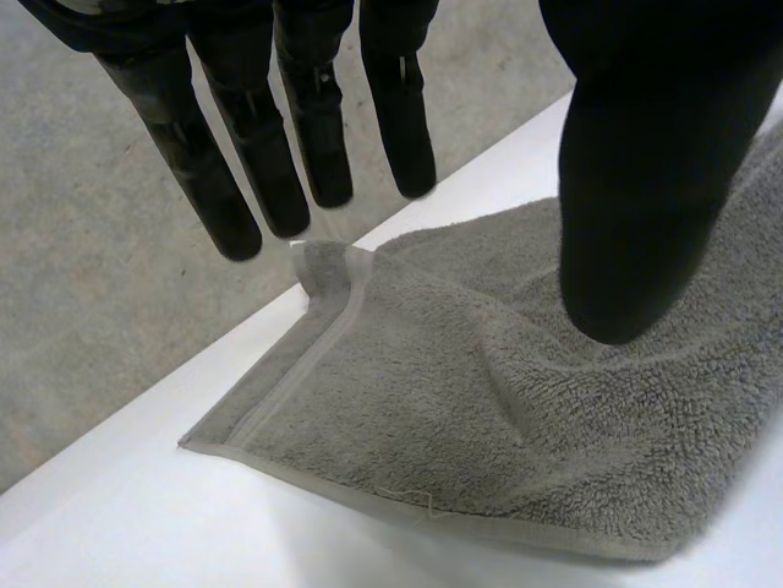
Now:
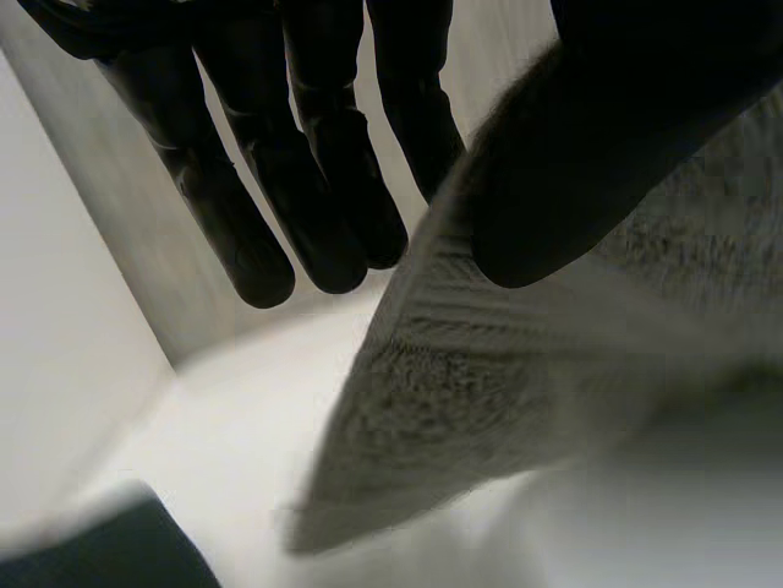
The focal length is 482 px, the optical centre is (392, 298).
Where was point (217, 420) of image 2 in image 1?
[37, 562]
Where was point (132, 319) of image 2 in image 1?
out of view
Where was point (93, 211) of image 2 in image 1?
out of view
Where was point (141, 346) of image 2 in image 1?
out of view
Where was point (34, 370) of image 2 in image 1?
out of view
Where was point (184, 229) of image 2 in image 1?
out of view
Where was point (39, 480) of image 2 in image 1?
out of view
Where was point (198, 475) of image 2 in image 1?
out of view
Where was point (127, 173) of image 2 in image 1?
out of view
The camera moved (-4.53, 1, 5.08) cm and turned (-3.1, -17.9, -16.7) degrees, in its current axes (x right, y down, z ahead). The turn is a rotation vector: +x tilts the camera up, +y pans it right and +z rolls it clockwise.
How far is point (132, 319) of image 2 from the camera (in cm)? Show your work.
Match in image 1: out of view, so can't triangulate
Estimated depth ≈ 59.7 cm
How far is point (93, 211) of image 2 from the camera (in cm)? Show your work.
Match in image 1: out of view, so can't triangulate
Estimated depth ≈ 58.6 cm
